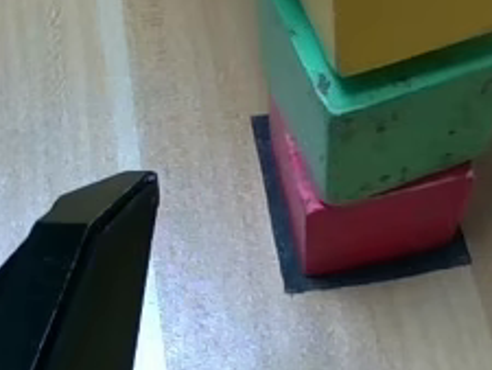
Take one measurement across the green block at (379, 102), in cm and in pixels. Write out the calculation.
Actual size ~ 5.5 cm
Endpoints: (261, 62), (490, 140)
Size in the image = sqrt((490 - 261)**2 + (140 - 62)**2) = 242 px
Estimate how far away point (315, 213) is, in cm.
19.6
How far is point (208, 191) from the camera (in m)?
0.24
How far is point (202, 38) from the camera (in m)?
0.26
